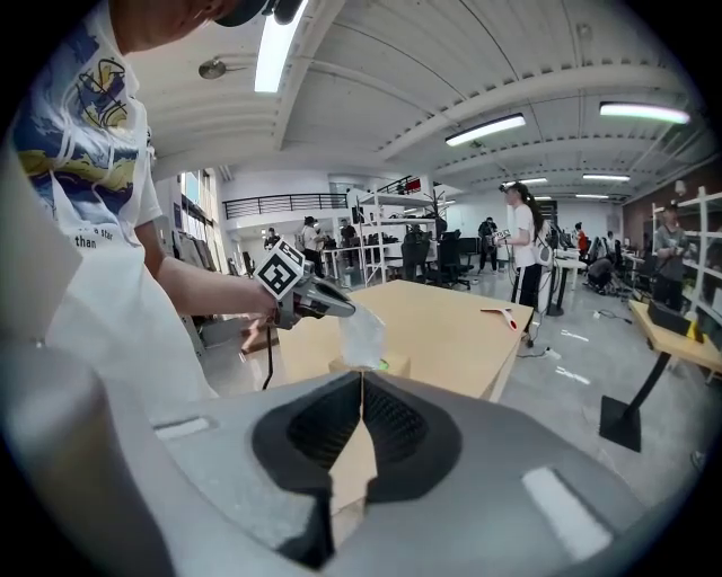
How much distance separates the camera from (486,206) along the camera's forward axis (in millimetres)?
4652

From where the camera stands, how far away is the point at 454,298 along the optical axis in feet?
2.968

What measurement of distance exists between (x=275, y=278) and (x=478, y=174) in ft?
19.290

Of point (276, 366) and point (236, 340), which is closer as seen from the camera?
point (276, 366)

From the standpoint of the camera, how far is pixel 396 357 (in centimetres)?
36.7

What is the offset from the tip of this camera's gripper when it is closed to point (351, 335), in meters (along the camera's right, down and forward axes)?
(-0.018, 0.048, 0.237)

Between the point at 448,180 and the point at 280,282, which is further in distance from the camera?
the point at 448,180

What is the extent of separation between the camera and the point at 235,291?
0.262 meters

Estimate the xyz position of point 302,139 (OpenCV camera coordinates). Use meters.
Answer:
(-0.936, -2.289, 2.066)

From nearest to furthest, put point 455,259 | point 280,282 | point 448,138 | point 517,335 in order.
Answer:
1. point 280,282
2. point 517,335
3. point 448,138
4. point 455,259

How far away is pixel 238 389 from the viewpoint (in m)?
1.247

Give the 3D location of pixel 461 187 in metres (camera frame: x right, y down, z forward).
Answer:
(3.161, -3.171, 4.554)

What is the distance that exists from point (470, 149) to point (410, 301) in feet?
12.559

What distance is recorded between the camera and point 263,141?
5.935ft

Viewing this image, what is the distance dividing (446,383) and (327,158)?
3.305m

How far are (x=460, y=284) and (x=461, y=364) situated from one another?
145.88 inches

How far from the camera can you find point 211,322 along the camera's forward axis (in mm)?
2076

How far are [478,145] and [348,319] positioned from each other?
326.0 cm

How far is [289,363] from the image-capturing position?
53.0cm

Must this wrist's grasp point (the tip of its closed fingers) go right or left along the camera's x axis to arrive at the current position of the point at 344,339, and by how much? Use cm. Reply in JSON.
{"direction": "left", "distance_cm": 3.2}

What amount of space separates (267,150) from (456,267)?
136.99 inches

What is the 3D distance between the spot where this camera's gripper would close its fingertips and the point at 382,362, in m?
0.281

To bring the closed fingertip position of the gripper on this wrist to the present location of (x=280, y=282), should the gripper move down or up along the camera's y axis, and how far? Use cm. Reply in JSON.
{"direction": "up", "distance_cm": 6.0}

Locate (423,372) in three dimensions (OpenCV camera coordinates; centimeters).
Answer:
(16.6, 23.7, 42.4)

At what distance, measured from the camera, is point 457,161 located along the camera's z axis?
320.0 centimetres

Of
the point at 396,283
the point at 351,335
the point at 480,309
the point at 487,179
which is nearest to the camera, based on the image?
the point at 351,335

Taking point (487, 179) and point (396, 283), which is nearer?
point (396, 283)
